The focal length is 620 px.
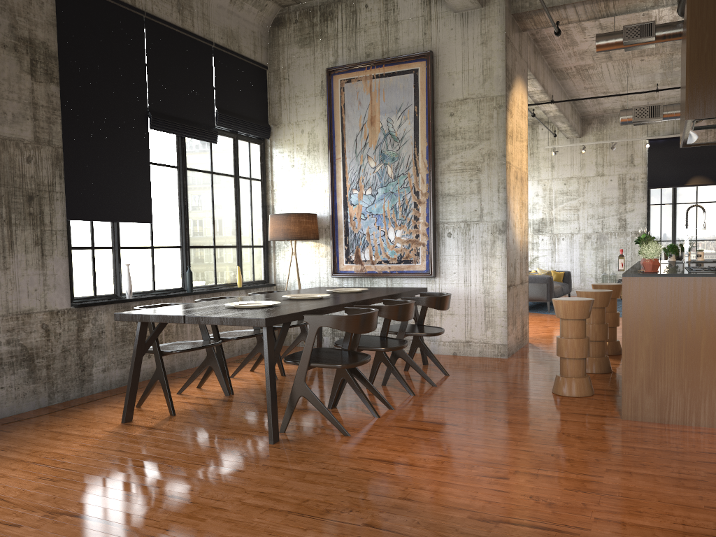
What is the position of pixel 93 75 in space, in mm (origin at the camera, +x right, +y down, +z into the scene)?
(-2887, -2327, 6761)

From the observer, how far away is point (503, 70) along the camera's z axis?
8168 mm

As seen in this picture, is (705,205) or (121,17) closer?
(121,17)

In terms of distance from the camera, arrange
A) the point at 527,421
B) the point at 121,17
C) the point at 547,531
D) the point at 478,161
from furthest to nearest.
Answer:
the point at 478,161, the point at 121,17, the point at 527,421, the point at 547,531

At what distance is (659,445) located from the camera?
4.66 meters

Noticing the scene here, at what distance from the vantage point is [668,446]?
182 inches

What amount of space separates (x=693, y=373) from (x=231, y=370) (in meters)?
5.23

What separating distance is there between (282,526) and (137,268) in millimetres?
4881

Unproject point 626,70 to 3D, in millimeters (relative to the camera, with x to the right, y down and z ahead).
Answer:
(5801, -4721, 13407)

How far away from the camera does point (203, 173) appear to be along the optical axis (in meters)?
8.52

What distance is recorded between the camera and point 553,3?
26.8 ft

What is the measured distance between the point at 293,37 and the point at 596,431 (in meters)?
7.35

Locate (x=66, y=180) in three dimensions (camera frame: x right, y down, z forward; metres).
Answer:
(-3.04, -1.13, 6.47)

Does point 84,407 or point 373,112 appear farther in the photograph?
point 373,112

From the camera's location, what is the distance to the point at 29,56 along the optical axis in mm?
6057

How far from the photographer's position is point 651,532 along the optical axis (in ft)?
10.7

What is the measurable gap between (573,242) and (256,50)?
1230cm

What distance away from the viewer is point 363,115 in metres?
9.02

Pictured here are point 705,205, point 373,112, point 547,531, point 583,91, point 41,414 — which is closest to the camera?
point 547,531

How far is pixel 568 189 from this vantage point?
1849 cm

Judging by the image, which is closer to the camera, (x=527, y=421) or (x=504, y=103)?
(x=527, y=421)

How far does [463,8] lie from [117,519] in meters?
7.40

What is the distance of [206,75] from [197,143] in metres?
0.94
